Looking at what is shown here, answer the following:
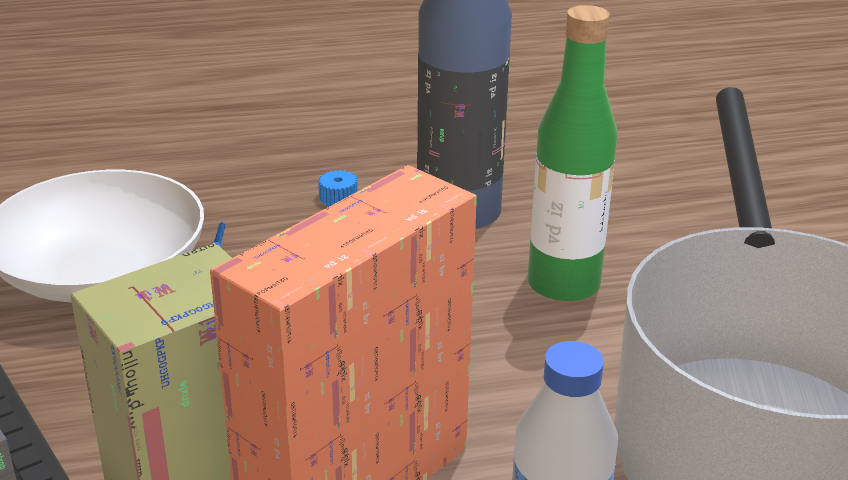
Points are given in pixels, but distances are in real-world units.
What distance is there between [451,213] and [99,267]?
40.7cm

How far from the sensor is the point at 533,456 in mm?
615

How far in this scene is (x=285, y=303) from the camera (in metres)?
0.590

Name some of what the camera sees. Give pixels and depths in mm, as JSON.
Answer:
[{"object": "bowl", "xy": [94, 229], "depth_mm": 1007}, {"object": "gear", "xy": [336, 186], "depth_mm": 1049}]

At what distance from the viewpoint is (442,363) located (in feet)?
2.380

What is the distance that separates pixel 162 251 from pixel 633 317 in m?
0.433

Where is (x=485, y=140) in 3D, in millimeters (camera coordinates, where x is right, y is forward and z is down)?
(51, 983, -83)

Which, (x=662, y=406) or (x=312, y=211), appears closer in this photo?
(x=662, y=406)

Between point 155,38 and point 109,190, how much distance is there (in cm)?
40.6

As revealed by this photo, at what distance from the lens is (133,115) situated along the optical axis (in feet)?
3.953

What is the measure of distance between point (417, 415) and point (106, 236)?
1.312 feet

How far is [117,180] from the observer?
1.018 m

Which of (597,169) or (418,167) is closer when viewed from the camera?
(597,169)

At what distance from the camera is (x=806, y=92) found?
127.0cm

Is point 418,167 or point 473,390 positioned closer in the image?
point 473,390

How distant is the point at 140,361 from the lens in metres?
0.643

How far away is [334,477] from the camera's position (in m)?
0.680

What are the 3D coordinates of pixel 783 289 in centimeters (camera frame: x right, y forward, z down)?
(25.5, 83.4, 3.5)
